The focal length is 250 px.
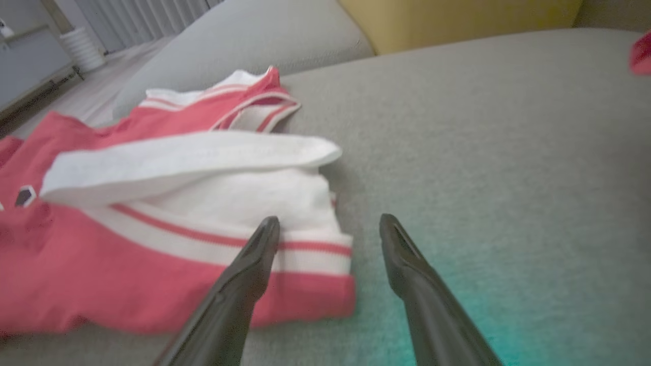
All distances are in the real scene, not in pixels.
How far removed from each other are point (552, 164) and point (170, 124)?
11.47 inches

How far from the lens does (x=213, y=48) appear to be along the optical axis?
53.3 cm

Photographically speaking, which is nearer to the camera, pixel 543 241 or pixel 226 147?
pixel 543 241

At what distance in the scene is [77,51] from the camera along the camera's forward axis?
7.650ft

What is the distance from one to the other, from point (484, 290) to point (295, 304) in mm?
73

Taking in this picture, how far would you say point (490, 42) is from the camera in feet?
0.857

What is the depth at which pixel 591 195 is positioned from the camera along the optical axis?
0.365 feet

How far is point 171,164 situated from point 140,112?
200 millimetres

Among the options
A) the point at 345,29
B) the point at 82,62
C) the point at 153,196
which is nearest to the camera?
the point at 153,196

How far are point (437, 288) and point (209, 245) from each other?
0.093 meters

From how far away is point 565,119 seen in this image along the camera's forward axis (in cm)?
15.1

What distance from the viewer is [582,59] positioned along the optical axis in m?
0.204

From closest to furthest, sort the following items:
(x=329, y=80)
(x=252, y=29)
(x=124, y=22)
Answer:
1. (x=329, y=80)
2. (x=252, y=29)
3. (x=124, y=22)

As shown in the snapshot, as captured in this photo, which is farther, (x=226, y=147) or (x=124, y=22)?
(x=124, y=22)

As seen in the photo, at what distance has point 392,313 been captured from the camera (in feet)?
0.314

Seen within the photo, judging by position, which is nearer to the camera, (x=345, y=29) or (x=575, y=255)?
(x=575, y=255)

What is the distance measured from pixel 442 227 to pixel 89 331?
0.560ft

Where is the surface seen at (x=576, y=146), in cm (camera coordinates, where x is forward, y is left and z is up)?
(13.4, -13.9, 3.2)

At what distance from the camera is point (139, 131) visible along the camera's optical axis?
233mm

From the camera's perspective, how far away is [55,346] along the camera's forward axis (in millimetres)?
110

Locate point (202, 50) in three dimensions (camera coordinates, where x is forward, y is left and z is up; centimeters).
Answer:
(54.5, 27.3, 33.9)

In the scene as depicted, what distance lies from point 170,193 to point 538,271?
0.163 m

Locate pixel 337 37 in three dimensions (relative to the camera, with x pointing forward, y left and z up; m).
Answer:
(0.473, -0.022, 0.318)
